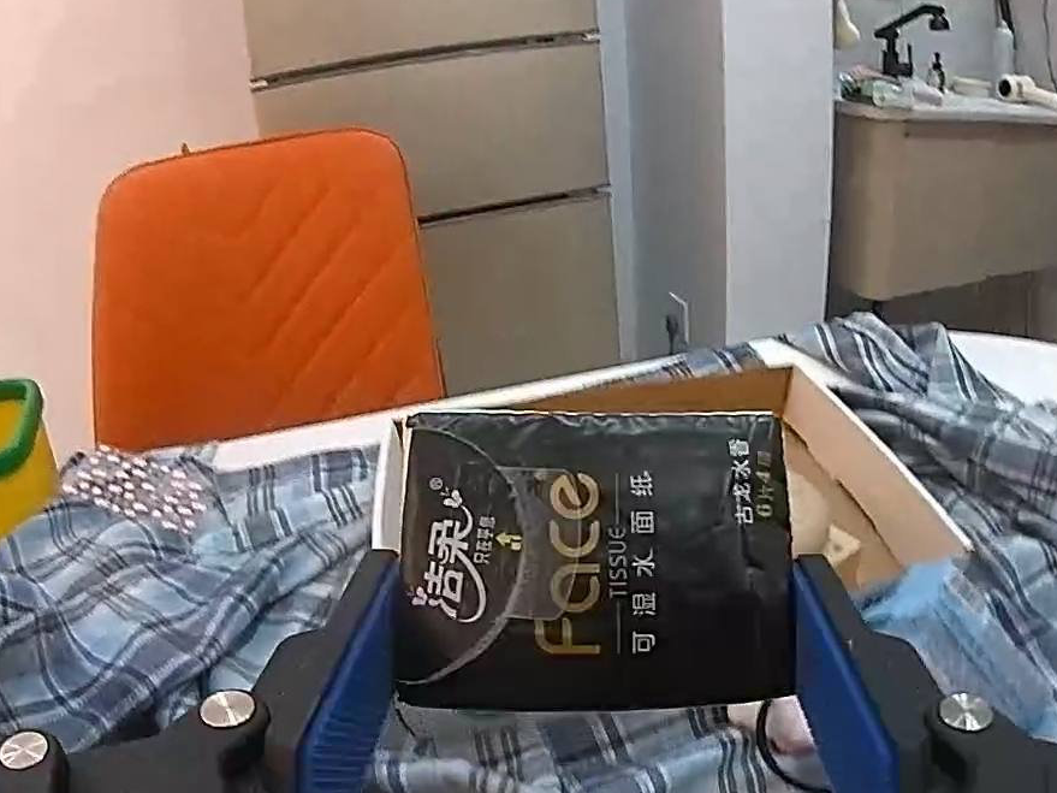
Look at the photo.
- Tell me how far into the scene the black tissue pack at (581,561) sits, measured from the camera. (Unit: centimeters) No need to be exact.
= 11
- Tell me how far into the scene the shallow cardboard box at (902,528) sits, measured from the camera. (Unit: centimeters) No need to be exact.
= 32
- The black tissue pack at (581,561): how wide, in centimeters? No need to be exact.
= 6
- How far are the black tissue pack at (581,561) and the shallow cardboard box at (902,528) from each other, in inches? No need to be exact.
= 10
